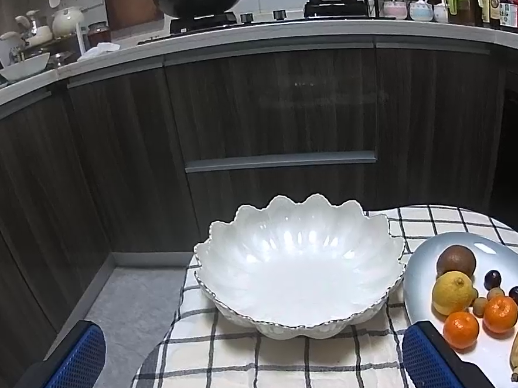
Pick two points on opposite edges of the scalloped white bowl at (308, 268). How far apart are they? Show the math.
True size ~ 27.5 cm
Opposite edges: (197, 268), (403, 264)
Apparent size = sqrt((403 - 197)**2 + (268 - 264)**2) = 206 px
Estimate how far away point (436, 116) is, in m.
0.942
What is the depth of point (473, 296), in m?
0.389
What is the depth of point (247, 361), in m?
0.411
